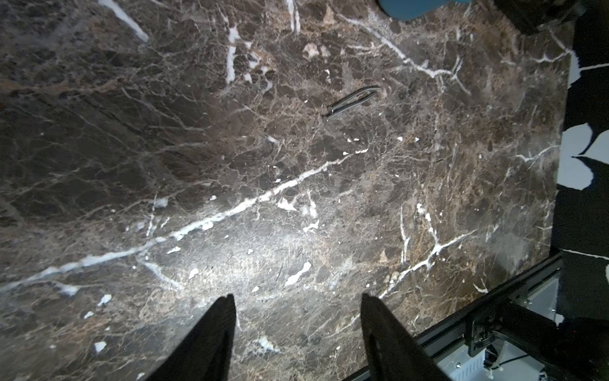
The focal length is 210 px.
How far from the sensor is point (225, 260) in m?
0.177

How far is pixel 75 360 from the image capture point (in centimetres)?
14.1

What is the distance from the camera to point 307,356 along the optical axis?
0.224 meters

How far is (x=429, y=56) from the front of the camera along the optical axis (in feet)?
0.844

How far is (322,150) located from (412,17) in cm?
15.9

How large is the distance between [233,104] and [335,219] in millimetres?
139

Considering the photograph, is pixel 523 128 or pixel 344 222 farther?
pixel 523 128

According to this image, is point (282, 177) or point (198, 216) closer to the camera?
point (198, 216)

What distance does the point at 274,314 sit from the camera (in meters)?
0.202

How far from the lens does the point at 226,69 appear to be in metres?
0.162

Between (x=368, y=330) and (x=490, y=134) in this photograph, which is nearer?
(x=368, y=330)

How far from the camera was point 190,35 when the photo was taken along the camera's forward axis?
0.492 feet

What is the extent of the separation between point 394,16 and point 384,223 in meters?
0.207

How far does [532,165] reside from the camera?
1.344 feet

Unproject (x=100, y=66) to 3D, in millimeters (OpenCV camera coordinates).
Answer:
(-123, -68, 132)

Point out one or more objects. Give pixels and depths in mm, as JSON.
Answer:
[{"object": "bench", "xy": [263, 198], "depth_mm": 185}, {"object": "table", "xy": [131, 139], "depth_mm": 142}]

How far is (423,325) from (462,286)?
0.322 ft

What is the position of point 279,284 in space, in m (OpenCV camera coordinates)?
(-0.018, 0.087, 0.201)
